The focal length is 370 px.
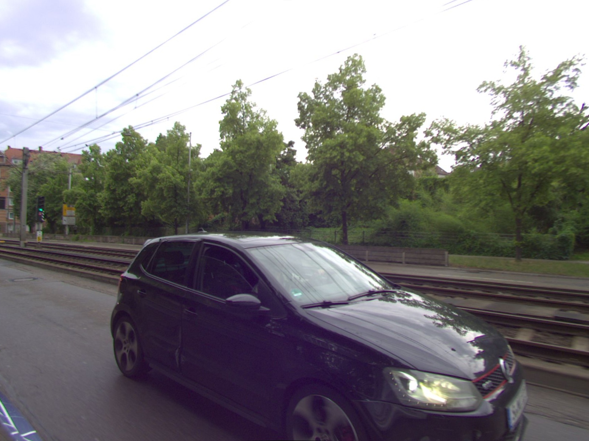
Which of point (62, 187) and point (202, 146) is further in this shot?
point (62, 187)

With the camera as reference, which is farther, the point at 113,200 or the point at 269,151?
the point at 113,200

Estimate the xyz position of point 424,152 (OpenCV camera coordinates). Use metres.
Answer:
(7.77, -3.97, 22.11)

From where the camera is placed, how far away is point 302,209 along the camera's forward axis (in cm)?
3502

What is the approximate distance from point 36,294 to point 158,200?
103 feet

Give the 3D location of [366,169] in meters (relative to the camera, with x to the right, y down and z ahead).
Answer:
(4.12, -2.86, 21.16)

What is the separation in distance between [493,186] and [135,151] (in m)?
39.4

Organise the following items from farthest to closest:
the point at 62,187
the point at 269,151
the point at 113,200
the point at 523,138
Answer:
1. the point at 62,187
2. the point at 113,200
3. the point at 269,151
4. the point at 523,138

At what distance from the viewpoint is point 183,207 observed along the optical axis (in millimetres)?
34862

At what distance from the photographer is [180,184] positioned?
108ft

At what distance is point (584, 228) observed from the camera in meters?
21.5

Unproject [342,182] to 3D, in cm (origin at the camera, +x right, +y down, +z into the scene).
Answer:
(294, -226, 2255)

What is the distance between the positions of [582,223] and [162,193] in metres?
31.9

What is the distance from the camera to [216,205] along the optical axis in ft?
104

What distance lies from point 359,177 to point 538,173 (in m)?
9.00

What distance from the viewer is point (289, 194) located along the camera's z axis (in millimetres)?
30647

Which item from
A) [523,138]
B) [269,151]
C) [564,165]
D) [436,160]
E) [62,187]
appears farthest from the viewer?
[62,187]

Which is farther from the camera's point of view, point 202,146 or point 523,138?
point 202,146

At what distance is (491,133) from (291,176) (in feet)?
57.3

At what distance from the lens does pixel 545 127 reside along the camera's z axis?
16337mm

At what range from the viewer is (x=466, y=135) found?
18033 millimetres

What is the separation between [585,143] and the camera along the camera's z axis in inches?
577

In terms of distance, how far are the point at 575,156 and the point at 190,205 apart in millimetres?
29603
